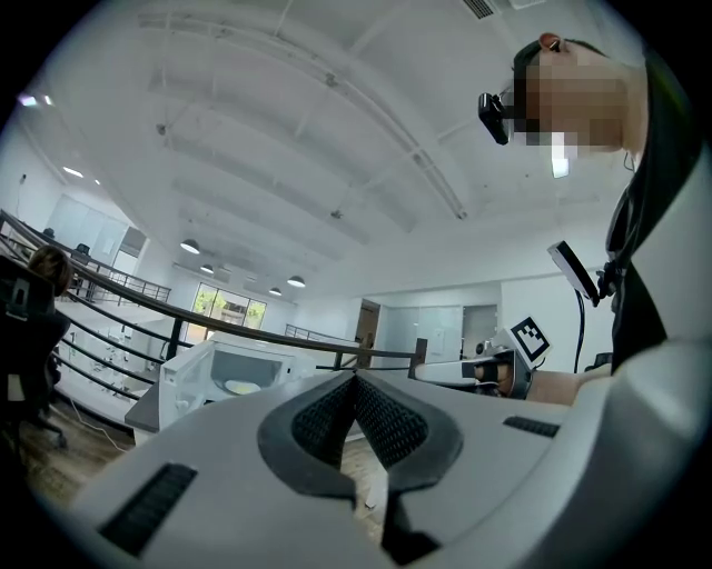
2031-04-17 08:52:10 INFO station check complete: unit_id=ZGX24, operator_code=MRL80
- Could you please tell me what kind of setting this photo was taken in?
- A bright indoor office space
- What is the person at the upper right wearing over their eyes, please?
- A dark headset or glasses
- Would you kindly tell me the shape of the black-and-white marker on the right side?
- Square
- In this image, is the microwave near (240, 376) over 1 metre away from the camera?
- No
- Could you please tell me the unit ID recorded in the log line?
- The unit ID recorded in the log line is ZGX24.
